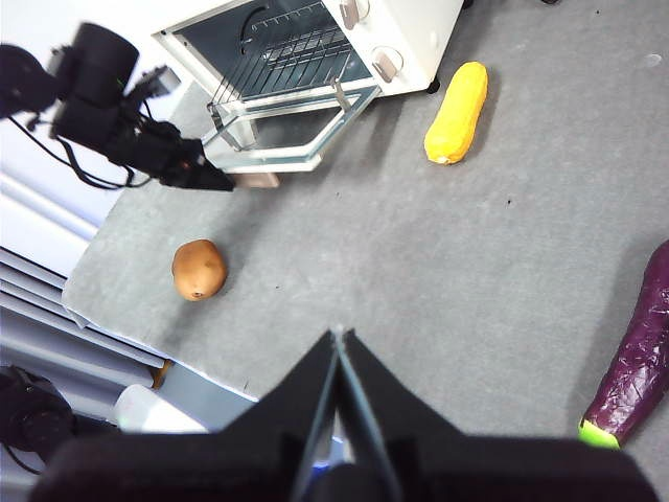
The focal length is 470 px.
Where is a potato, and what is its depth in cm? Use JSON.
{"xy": [199, 269], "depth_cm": 57.5}
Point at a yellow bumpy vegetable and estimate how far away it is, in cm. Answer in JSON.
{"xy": [458, 112], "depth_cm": 48.1}
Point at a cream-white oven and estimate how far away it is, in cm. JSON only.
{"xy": [409, 31], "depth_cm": 48.9}
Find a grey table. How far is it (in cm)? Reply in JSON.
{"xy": [418, 242], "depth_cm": 47.5}
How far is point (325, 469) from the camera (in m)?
0.092
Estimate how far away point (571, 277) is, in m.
0.376
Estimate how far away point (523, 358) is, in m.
0.367
